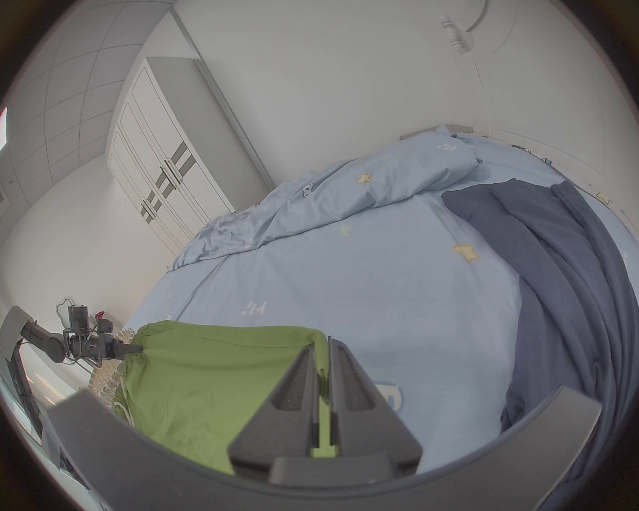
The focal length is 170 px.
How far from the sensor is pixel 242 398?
14.4 centimetres

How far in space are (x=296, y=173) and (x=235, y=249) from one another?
1.107 metres

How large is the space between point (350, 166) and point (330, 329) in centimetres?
45.2

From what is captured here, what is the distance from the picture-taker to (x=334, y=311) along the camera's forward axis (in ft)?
0.687

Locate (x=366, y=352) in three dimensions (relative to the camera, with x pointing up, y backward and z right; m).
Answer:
(-0.095, -0.154, 0.047)

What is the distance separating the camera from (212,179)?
1027 millimetres

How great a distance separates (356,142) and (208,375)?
143.0cm

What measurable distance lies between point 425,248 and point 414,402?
0.613ft

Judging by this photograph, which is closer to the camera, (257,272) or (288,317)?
(288,317)

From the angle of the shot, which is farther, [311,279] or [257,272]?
[257,272]

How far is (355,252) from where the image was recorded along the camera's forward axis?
281 millimetres

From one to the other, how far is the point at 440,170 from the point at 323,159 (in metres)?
1.165

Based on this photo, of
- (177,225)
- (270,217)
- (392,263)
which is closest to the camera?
(392,263)

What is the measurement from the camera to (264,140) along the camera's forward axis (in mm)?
1251

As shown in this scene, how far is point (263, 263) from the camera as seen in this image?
1.292 ft

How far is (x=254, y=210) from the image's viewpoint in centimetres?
63.0

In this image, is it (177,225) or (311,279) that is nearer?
(311,279)

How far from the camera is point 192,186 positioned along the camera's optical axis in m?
1.087

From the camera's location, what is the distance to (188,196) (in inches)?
45.52

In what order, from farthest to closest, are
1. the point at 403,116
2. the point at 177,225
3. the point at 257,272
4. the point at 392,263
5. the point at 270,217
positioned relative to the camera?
the point at 177,225
the point at 403,116
the point at 270,217
the point at 257,272
the point at 392,263

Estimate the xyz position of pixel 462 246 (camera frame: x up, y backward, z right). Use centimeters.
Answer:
(1.2, -18.6, 18.9)

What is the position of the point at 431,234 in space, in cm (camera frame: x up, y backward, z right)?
(3.3, -22.9, 16.8)

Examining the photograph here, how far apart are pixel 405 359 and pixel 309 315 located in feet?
0.423
